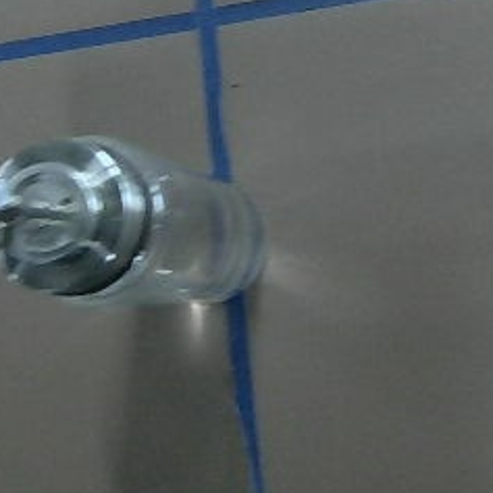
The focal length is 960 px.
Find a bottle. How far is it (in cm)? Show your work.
Position in the image: (98, 223)
Edge pixels: (85, 300), (131, 146)
Span in pixels = √((131 − 85)² + (300 − 146)²) = 161 px
Actual span ≈ 5.4 cm
Distance = focal length × actual span ÷ span in pixels = 960 × 5.4 ÷ 161 = 32.2 cm
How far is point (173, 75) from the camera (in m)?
0.49
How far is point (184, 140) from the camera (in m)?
0.49
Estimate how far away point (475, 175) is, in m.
0.46
